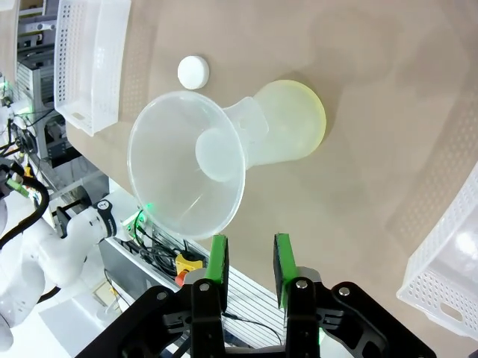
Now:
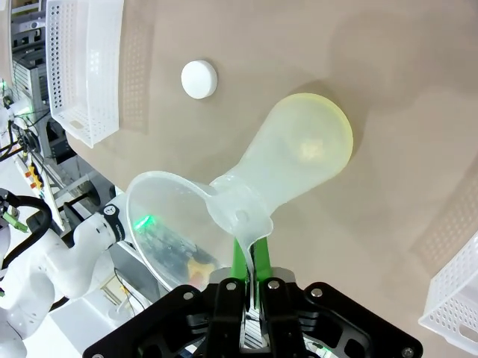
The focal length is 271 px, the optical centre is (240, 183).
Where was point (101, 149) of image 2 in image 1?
[99, 141]
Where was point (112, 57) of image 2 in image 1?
[116, 54]
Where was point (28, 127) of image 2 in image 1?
[26, 127]
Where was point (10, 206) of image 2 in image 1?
[14, 174]
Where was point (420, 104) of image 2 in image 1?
[386, 86]
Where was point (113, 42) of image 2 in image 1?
[119, 39]
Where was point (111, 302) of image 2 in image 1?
[100, 304]
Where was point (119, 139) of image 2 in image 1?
[118, 131]
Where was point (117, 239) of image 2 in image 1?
[109, 234]
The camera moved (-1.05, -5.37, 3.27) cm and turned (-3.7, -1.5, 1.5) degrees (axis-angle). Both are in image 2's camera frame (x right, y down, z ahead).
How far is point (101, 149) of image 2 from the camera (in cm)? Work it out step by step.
Same point in image 1: (99, 141)
Lens distortion: too large to triangulate
Depth by eye: about 59.3 cm
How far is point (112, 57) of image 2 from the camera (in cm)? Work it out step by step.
Same point in image 1: (116, 54)
Lens distortion: too large to triangulate
Depth by eye: about 41.1 cm
